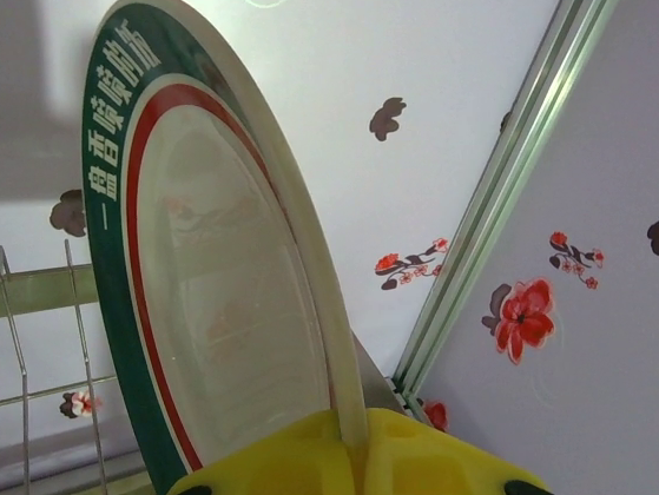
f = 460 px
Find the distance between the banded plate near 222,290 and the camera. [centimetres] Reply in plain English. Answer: 17.2 centimeters.
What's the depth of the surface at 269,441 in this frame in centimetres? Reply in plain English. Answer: It's 7.7 centimeters away.
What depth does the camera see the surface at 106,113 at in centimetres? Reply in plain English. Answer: That's 17.3 centimeters.
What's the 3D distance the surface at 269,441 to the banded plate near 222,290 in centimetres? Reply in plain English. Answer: ~10.1 centimeters
